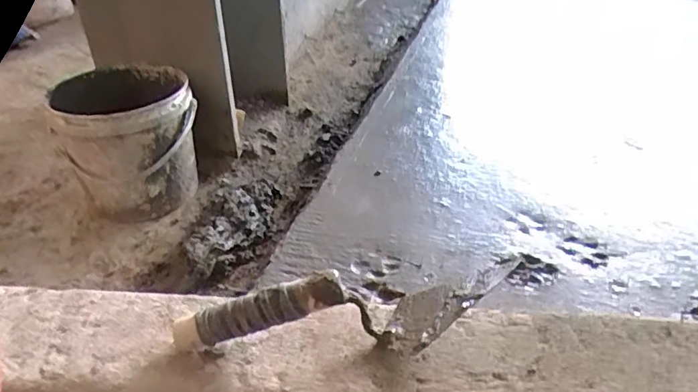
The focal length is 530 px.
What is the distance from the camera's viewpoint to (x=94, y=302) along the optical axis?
49.3 centimetres

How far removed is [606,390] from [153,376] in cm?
35.2

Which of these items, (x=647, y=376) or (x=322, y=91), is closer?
(x=647, y=376)

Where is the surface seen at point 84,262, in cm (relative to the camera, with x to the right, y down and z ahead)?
(-39.5, 9.9, 79.2)

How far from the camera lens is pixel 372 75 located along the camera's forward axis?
1.459m

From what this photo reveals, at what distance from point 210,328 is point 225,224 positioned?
1.219 feet

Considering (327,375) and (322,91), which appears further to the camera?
(322,91)

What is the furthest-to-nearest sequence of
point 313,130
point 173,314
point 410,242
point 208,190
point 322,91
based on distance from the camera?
1. point 322,91
2. point 313,130
3. point 208,190
4. point 410,242
5. point 173,314

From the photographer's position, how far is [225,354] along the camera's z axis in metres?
0.434

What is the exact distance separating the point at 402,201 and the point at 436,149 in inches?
6.69

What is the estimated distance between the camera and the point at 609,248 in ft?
2.223

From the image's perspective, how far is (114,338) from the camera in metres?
0.454

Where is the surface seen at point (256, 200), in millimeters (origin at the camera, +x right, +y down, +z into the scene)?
(-150, 7, 863)

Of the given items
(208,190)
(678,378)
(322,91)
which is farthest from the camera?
(322,91)

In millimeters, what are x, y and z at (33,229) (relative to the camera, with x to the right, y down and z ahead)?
(-518, 54, 870)

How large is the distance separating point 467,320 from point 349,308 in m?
0.105

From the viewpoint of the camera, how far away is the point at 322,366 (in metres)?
0.426

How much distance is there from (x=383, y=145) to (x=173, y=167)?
0.354 m

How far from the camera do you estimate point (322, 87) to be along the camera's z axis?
4.654 ft

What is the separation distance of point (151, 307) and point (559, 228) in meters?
0.515

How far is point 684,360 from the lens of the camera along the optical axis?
43.0 cm

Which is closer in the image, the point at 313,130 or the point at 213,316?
the point at 213,316

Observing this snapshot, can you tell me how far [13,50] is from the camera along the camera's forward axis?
175.9 cm
